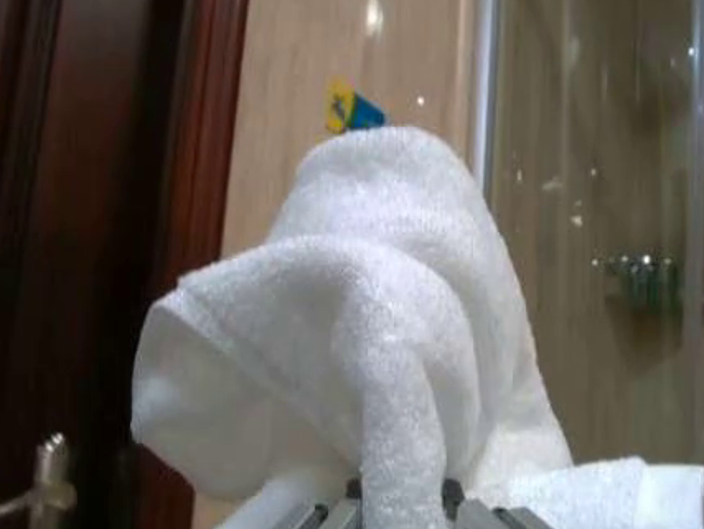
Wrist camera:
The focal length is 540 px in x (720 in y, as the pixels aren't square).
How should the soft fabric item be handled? Grip a fold firmly and lift slowly.
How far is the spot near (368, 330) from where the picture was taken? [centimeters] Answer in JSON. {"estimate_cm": 17.0}
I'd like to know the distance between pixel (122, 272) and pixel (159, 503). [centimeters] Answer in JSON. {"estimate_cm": 21.4}
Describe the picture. A gripper holds a bunched-up white towel in what looks like a bathroom, with a dark wooden door on the left and a glass panel on the right.
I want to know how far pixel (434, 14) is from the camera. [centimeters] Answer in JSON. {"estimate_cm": 99.3}
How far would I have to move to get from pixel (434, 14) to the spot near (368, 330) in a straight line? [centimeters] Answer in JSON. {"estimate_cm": 90.7}
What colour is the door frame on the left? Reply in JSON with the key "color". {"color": "reddish brown"}
